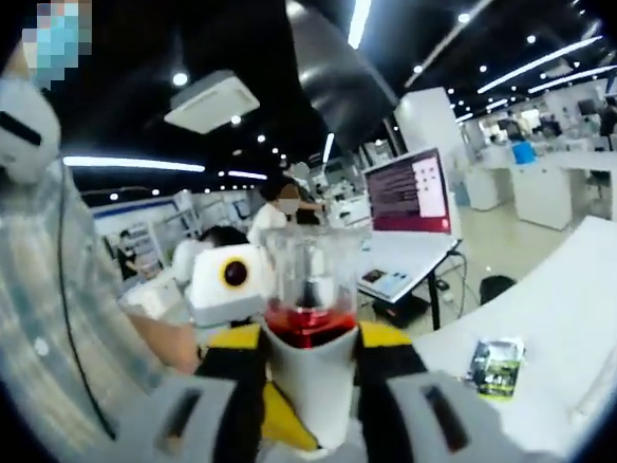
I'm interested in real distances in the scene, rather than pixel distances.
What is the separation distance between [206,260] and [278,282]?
10.1 cm

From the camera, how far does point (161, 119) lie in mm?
2290

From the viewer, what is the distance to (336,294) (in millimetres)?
93

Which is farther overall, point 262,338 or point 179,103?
point 179,103

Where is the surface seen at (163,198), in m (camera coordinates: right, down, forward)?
(-3.557, -0.798, 4.535)

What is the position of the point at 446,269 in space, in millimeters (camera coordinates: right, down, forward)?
(1345, 373, 1842)

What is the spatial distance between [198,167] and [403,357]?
5370 millimetres

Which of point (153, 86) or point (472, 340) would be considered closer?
point (472, 340)

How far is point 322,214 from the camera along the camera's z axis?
245.8cm

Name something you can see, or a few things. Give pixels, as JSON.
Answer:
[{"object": "small green packet", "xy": [496, 367]}, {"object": "plaid sleeve", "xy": [47, 293]}]

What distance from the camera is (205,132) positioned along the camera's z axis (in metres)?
2.725

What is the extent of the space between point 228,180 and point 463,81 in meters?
6.567

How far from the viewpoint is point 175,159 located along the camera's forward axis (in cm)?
372.3

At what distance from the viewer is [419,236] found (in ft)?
1.821

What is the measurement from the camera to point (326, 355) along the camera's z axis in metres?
0.085

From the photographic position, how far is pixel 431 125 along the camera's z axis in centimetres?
359.3

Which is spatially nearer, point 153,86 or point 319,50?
point 319,50

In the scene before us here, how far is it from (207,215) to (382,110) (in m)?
5.860
